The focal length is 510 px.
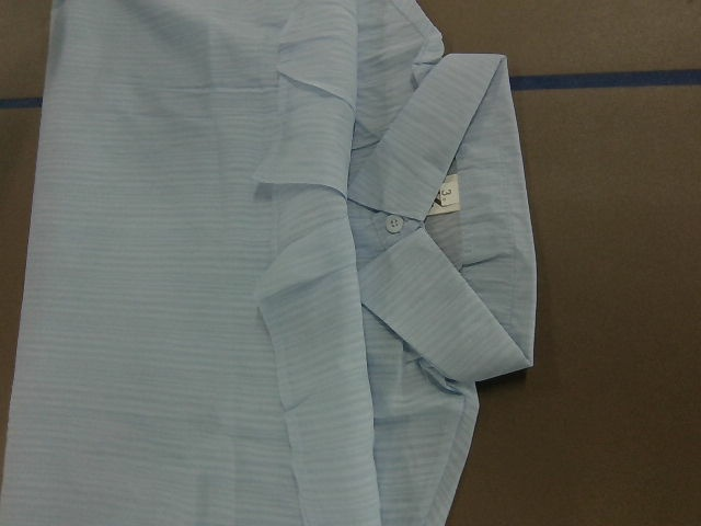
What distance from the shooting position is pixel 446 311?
30.3 cm

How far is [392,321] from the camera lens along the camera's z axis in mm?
312

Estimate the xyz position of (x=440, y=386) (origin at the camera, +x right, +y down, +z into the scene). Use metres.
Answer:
(0.053, 0.074, 0.299)

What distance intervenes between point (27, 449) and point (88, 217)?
176 millimetres

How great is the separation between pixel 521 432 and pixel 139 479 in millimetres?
247

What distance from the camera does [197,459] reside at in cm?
32.7

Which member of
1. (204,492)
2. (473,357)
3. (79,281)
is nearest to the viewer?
(473,357)

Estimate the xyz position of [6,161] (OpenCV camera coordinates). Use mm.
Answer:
(-307, -88, 447)

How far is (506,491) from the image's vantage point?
280 mm

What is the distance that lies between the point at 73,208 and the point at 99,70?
0.411ft

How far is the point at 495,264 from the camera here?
0.305 m

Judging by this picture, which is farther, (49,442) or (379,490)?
(49,442)

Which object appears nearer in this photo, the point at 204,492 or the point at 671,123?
the point at 671,123

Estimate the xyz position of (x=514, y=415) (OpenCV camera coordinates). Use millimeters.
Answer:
(92, 88, 287)

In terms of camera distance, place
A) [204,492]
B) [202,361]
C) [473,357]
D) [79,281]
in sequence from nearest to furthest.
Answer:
[473,357] → [204,492] → [202,361] → [79,281]

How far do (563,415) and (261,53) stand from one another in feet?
1.065

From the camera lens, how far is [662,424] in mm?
266

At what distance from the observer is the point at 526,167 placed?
1.037 ft

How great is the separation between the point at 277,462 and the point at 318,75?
265mm

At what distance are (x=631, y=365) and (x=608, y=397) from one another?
0.021 m

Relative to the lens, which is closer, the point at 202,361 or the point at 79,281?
the point at 202,361

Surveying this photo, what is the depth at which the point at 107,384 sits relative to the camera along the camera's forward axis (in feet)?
1.178

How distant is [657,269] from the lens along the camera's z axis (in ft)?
0.926
